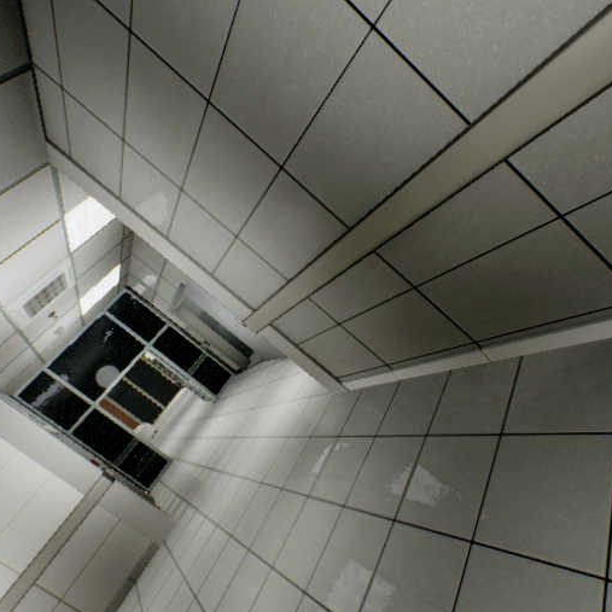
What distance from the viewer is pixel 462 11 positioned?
1.17 metres

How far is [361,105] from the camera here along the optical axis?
5.08 ft

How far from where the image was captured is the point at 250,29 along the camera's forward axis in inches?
60.7

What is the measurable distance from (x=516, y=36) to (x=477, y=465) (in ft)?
5.64

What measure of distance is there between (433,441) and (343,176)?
1.53 meters

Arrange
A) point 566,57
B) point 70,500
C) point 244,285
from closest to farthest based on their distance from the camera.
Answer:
point 566,57
point 244,285
point 70,500

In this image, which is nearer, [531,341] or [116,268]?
[531,341]

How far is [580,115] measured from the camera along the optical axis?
122 cm

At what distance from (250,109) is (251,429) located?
4314 millimetres

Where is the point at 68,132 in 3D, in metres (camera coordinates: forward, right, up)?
(2.81, -1.77, 1.30)

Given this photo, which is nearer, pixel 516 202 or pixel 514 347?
pixel 516 202

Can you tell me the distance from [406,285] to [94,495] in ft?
15.7

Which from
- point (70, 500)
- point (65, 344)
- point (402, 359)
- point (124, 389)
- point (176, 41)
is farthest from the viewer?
point (124, 389)

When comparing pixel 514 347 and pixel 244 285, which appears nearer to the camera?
pixel 514 347

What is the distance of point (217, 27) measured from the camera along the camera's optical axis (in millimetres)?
1604

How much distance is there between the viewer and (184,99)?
200 centimetres

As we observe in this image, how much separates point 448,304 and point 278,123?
130 cm

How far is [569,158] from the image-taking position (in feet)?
4.36

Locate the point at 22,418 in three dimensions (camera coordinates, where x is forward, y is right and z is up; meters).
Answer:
(4.70, -3.50, -1.38)

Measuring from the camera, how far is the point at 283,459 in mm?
3721

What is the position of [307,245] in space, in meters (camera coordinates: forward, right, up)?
(2.38, 0.00, 0.38)

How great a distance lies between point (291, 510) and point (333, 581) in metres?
0.90

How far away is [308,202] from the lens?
6.89ft
